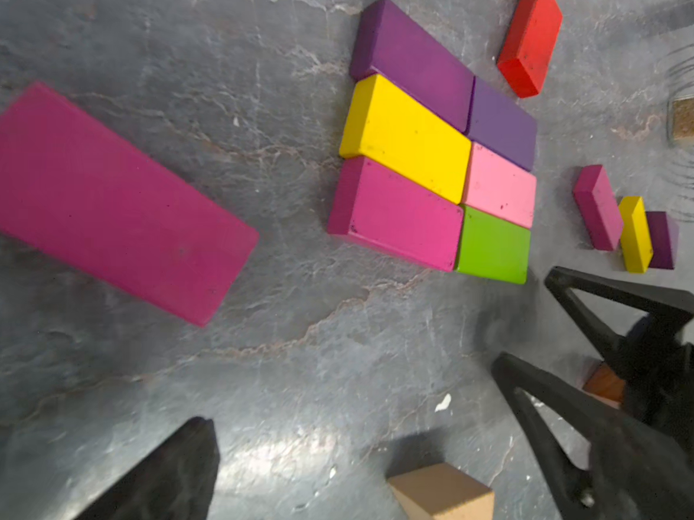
Question: How far ahead of the fingertips is the green brick at <494, 240>, measured along the gripper's pointing direction? I need it in millimeters.
Answer: 109mm.

Question: Does the end effector need a leftward or rightward shift to align with the magenta brick at <592, 191>?
Answer: Right.

Question: Estimate how far the yellow brick at <391, 132> sits to the left or right of the gripper tips. I need it in millimeters.
Answer: Left 4mm.

Question: Would lining up on the green brick at <494, 240> mean heading right?
Answer: Yes.

Question: Using the camera on my hand, how far up or down is the yellow brick at <391, 132> from where I point? I need it in millimeters.
Answer: Up 43mm.

Question: What distance is the magenta brick at <592, 191> from the camera at? I need it in millimeters.
Answer: 283mm.

